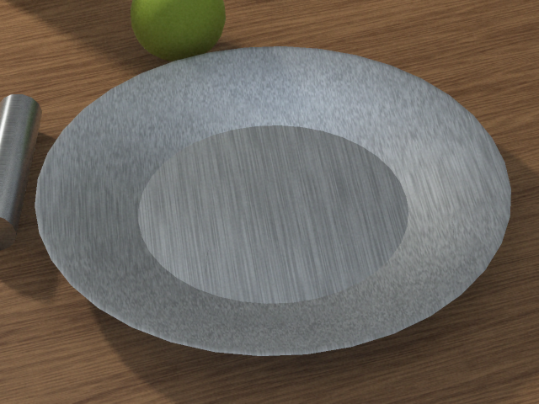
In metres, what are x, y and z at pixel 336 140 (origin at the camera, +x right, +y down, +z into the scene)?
(0.040, -0.037, 0.969)

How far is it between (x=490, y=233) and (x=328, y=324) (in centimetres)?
10.9

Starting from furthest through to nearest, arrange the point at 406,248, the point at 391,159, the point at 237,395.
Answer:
the point at 391,159 → the point at 406,248 → the point at 237,395

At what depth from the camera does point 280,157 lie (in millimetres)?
957

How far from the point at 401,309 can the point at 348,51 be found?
0.255m

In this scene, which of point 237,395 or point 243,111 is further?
point 243,111

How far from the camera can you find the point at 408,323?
82.5 centimetres

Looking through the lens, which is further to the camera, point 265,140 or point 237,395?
point 265,140

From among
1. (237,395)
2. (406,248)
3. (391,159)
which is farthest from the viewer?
(391,159)

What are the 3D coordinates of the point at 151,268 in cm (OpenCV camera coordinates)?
(-6.5, 3.7, 88.2)

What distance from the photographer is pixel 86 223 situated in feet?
2.953

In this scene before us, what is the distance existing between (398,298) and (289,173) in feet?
0.422

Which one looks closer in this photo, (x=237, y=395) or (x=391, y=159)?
(x=237, y=395)

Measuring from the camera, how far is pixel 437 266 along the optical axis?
0.870m

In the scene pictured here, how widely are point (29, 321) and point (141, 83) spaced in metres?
0.190

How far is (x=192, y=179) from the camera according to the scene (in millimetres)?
943

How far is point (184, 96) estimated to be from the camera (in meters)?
0.986

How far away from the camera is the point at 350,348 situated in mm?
843

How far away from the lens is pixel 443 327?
0.854 meters

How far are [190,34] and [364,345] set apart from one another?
0.850 feet

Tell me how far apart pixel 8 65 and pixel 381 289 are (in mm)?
316

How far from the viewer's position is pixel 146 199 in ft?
3.049

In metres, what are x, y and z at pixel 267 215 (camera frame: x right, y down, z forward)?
(-0.001, 0.008, 0.918)
